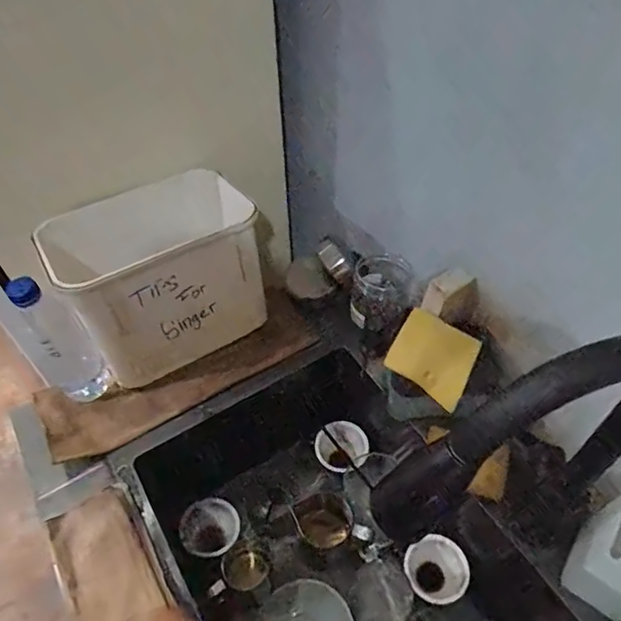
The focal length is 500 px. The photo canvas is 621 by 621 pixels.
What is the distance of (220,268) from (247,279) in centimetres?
4.8

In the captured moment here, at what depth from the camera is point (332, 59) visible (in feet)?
2.366

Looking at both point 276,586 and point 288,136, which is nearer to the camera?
point 276,586

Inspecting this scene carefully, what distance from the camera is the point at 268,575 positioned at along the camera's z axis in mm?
746

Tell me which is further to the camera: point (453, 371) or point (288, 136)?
point (288, 136)

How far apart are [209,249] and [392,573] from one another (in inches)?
20.91

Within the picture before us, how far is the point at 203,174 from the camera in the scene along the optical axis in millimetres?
715

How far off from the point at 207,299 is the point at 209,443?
213 mm

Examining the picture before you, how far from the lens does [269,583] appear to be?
74.2cm

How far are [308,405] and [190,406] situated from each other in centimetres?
18.4

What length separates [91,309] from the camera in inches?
24.26

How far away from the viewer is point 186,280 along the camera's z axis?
2.106 ft

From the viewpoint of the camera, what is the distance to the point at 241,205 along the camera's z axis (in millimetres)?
788

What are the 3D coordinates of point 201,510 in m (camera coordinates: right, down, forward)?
(-0.164, 0.301, 0.751)

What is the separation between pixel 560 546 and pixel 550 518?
1.20 inches

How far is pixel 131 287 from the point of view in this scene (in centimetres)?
60.1

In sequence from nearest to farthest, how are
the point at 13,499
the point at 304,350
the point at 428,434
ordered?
1. the point at 428,434
2. the point at 304,350
3. the point at 13,499

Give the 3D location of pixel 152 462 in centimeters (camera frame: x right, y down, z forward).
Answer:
(-21.7, 20.9, 68.7)

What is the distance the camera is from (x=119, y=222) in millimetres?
738

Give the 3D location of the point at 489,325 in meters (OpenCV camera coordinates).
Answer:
(0.235, 0.020, 0.652)

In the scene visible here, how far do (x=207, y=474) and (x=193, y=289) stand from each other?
285 mm

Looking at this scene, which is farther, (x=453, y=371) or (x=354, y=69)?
(x=354, y=69)

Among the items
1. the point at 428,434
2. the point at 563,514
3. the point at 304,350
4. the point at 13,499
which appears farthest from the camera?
the point at 13,499
